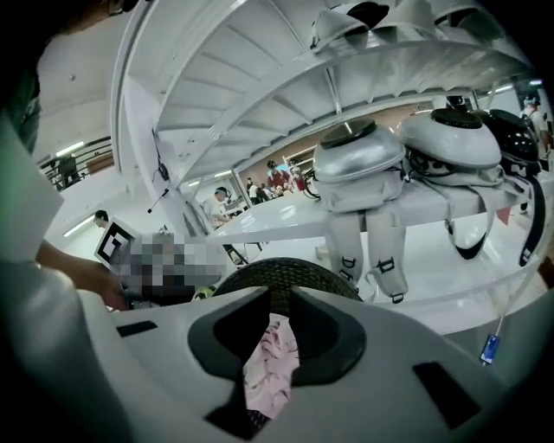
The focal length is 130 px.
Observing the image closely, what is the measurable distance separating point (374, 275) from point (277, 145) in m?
0.941

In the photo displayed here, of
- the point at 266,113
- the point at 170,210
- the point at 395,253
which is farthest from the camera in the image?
the point at 170,210

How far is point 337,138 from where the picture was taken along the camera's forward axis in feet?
1.015

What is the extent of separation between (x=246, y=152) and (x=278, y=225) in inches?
25.93

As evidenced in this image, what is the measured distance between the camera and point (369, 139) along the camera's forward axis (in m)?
0.245

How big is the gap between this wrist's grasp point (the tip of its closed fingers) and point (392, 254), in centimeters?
29.0

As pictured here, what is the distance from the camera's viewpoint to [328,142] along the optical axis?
0.334 meters

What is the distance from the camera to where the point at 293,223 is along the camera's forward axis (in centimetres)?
42.3

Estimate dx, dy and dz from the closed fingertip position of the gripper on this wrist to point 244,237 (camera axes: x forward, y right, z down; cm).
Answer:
(45.3, -14.0, 1.4)

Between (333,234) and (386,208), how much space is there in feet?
0.474

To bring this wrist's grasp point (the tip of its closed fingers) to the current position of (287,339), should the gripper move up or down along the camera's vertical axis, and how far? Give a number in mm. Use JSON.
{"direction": "down", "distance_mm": 277}

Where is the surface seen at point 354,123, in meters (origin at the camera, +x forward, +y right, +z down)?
(0.316, 0.238, -0.310)

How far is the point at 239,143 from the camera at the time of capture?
0.599 metres

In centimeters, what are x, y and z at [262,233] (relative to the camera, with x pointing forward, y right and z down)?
(49.1, -5.8, 4.1)

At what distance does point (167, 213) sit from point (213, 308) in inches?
36.72

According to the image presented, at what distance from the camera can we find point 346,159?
28.1 centimetres

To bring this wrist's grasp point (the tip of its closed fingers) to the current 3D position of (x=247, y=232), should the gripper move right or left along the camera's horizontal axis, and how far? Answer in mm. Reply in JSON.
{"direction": "left", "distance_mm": 124}

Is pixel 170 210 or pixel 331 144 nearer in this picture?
pixel 331 144

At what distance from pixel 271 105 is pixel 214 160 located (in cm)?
45.1

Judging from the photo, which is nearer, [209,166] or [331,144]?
[331,144]

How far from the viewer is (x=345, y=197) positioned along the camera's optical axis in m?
0.312

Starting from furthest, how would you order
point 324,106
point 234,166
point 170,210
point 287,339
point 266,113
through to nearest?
point 234,166 > point 170,210 > point 324,106 > point 266,113 > point 287,339

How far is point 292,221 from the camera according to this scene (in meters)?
0.450

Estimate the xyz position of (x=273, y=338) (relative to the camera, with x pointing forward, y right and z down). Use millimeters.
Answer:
(310, -12, 344)

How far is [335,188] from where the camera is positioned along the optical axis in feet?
1.066

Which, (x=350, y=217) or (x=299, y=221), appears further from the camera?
(x=299, y=221)

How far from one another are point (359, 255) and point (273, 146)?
887 mm
